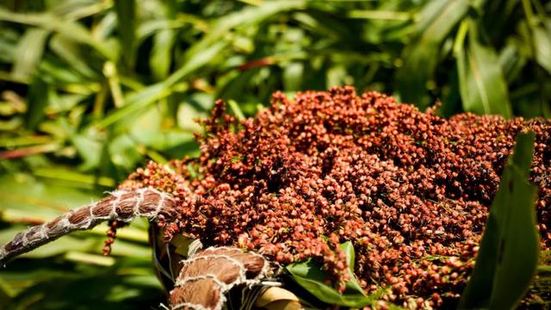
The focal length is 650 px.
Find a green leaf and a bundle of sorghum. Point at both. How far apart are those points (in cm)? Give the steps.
Green leaf: pixel (480, 75), depth ≈ 103.4 cm
Bundle of sorghum: pixel (353, 187), depth ≈ 67.3 cm
Difference across the image ≈ 29.4 cm
Depth difference = 103.4 - 67.3 = 36.1 cm
Straight-line distance = √(difference across the image² + depth difference²) = √(29.4² + 36.1²) = 46.6 cm
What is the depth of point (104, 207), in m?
0.676
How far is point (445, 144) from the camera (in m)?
0.700
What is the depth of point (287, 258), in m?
0.622
